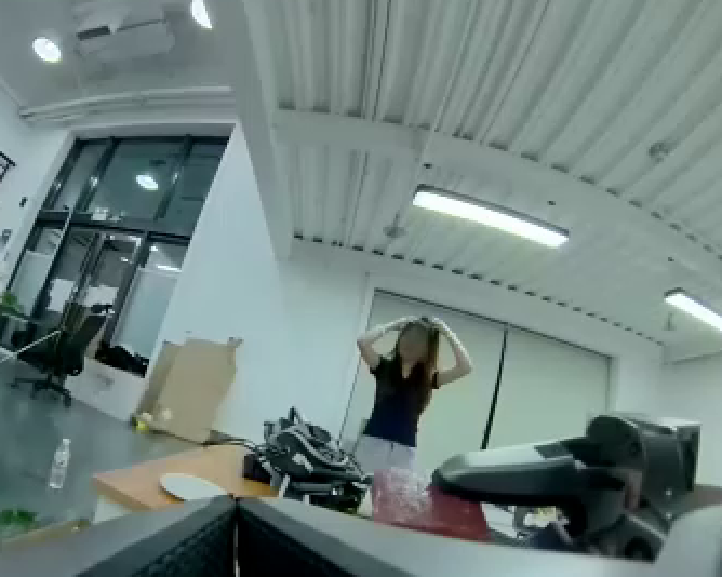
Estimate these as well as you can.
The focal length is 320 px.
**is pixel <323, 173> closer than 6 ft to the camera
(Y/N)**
N

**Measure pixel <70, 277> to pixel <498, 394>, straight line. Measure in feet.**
21.2

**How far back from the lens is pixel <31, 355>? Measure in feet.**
7.3

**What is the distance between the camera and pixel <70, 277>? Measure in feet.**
12.5

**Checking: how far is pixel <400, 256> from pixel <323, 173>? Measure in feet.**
5.3

